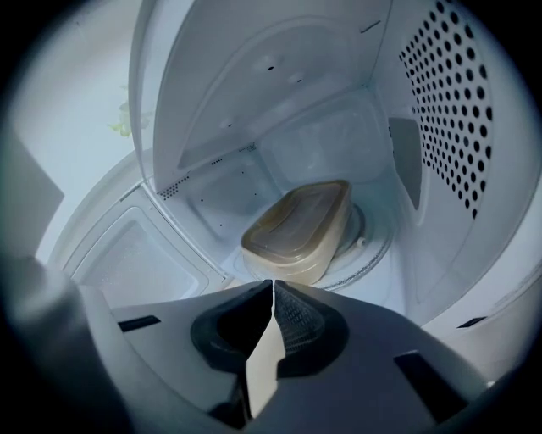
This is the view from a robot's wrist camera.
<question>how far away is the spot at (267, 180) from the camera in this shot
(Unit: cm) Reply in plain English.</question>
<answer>The range from the camera to the spot at (267, 180) is 35.0 cm.</answer>
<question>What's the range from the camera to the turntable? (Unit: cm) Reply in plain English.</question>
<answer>Looking through the camera, the turntable is about 12.1 cm away.</answer>
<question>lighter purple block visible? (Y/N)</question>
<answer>N</answer>
